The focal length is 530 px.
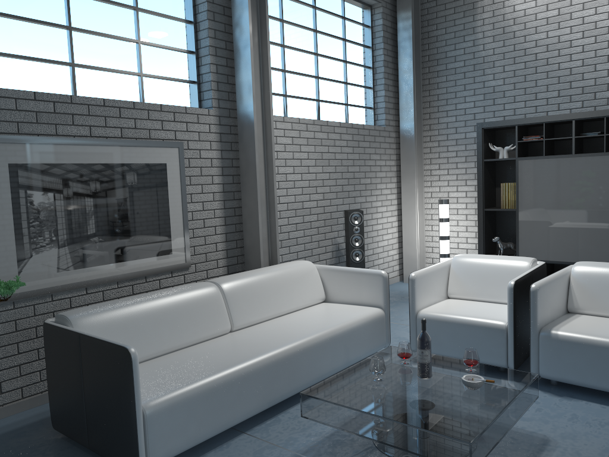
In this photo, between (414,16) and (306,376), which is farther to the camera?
(414,16)

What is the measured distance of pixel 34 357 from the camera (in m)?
3.37

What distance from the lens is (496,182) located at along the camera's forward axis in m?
6.06

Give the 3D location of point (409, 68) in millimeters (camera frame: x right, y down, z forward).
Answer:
(1295, -1969, 6504)

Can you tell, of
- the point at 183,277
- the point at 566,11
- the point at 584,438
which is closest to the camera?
the point at 584,438

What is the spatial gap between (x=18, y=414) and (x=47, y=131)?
1.79 meters

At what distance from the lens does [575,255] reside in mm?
5259

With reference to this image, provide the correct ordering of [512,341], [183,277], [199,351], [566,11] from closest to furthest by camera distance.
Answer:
1. [199,351]
2. [512,341]
3. [183,277]
4. [566,11]

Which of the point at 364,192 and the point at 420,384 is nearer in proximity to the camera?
the point at 420,384

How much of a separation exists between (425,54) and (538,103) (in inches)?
61.7

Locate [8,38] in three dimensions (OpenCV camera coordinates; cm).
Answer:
(-190, -122, 339)

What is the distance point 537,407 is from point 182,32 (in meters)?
3.84

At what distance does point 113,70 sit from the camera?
12.9 ft

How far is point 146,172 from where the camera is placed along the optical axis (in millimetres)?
3950

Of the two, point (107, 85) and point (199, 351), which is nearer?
point (199, 351)

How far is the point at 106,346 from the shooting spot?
8.10ft

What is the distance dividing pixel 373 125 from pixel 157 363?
4.28 metres

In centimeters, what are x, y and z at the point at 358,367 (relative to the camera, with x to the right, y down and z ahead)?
(31, 79, 300)

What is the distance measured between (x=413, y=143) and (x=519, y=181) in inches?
58.5

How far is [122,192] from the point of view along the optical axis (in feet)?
12.5

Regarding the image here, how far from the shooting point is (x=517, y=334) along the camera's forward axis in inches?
138

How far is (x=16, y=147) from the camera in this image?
324 cm

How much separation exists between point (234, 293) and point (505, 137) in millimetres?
3870
